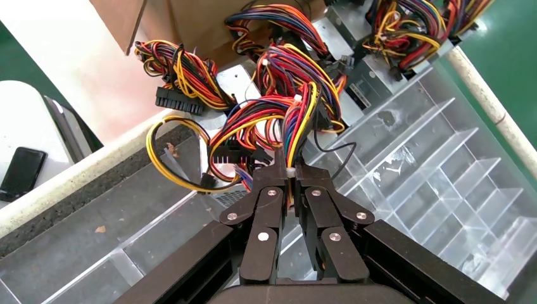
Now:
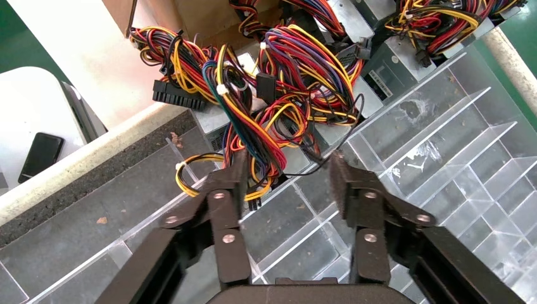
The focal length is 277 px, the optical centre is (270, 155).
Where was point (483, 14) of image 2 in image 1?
[443, 37]
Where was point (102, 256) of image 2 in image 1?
[102, 265]
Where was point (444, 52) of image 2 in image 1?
[413, 68]
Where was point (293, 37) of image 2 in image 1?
[290, 55]
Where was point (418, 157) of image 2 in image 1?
[395, 161]
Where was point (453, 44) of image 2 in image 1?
[420, 61]
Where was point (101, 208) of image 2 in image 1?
[99, 218]
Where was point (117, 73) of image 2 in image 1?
[110, 87]
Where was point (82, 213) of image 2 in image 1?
[80, 223]
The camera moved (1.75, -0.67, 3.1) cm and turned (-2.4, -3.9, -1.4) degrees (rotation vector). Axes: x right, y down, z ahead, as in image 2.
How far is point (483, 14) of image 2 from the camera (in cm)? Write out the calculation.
In image 1: (443, 37)
Lens distortion: small
Corrected for the turn = (443, 37) rotated by (2.4, 3.9, 1.4) degrees = (477, 22)
Parallax in y = 22 - 14 = 8 px, too small to triangulate
Depth by eye ≈ 28.5 cm
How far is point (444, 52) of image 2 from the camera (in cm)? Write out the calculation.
In image 1: (413, 68)
Lens distortion: small
Corrected for the turn = (413, 68) rotated by (2.4, 3.9, 1.4) degrees = (442, 55)
Parallax in y = 55 - 52 = 3 px, too small to triangulate
Depth by eye ≈ 34.2 cm
